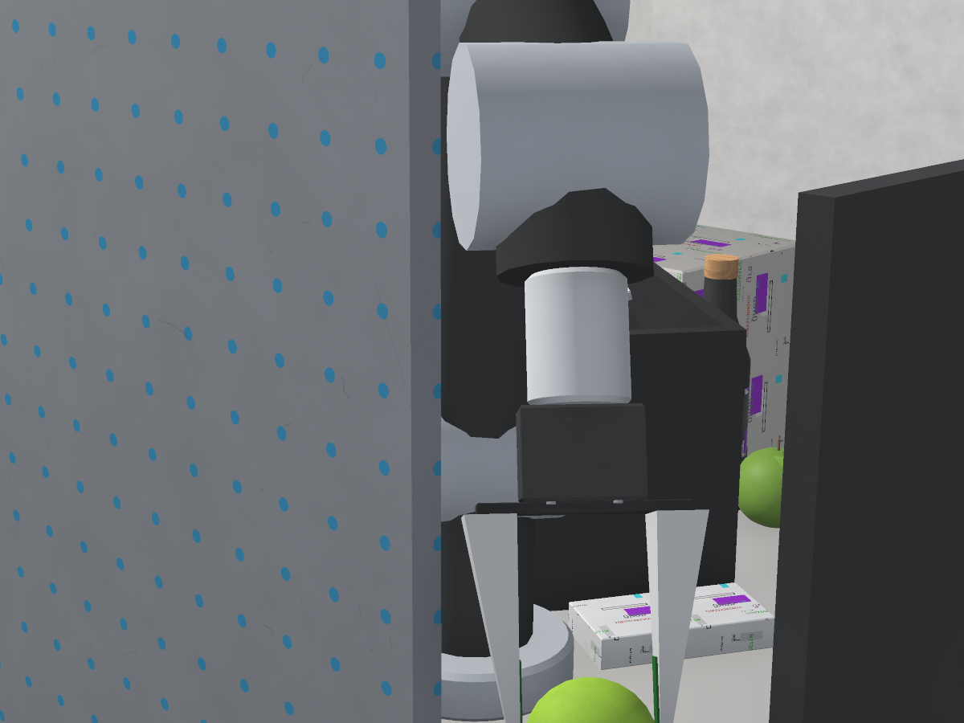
The box at (710, 631) lies at roughly 48 inches from the camera.
In camera coordinates, the surface at (334, 76) has a depth of 31 inches.
Of the surface at (604, 580) and the surface at (564, 269), the more remote from the camera is the surface at (604, 580).
